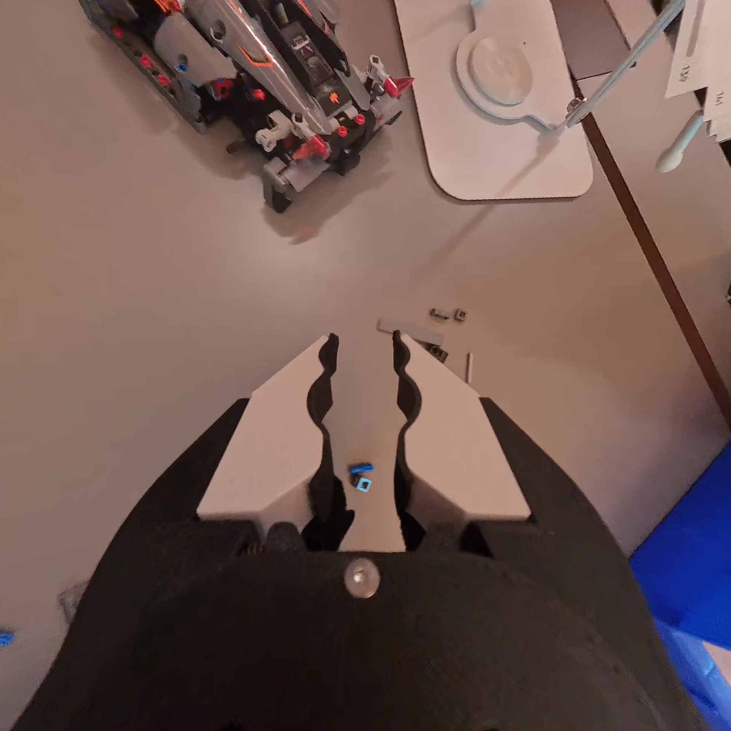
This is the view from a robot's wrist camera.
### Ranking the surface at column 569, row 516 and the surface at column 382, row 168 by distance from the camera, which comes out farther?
surface at column 382, row 168

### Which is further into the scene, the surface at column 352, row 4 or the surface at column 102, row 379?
surface at column 352, row 4

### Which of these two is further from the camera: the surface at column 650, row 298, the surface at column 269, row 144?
surface at column 650, row 298

